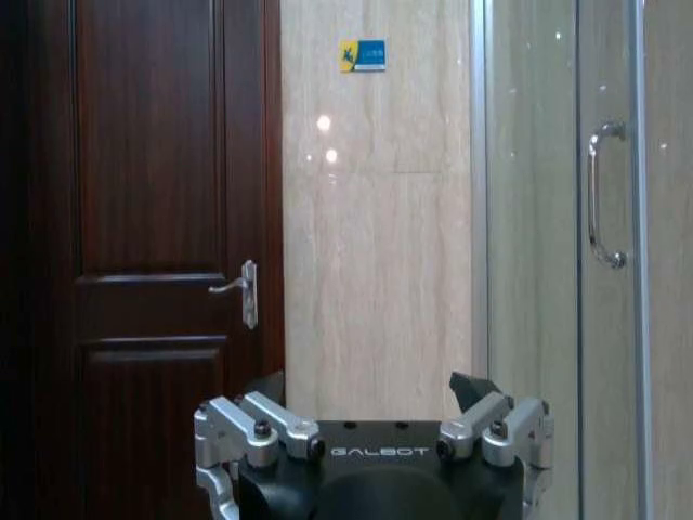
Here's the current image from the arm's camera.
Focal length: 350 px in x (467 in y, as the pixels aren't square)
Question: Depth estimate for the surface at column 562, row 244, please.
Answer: Depth: 58.8 centimeters.

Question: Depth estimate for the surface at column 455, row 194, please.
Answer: Depth: 92.8 centimeters.

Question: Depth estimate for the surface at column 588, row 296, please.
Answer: Depth: 52.7 centimeters.

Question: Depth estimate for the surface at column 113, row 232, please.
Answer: Depth: 101.5 centimeters.

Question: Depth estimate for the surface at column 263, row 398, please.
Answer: Depth: 15.1 centimeters.

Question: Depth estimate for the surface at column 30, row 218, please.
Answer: Depth: 99.5 centimeters.

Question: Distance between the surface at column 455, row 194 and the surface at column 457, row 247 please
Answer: Looks like 10.5 centimeters.

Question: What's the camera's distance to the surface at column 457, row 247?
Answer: Looks like 92.7 centimeters.

